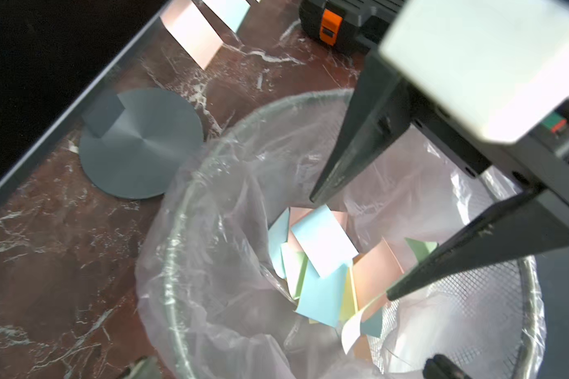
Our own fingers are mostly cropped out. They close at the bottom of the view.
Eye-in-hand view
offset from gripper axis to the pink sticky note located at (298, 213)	right by 1.0 centimetres; down by 7.1 centimetres
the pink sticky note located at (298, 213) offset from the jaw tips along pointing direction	24.1 centimetres
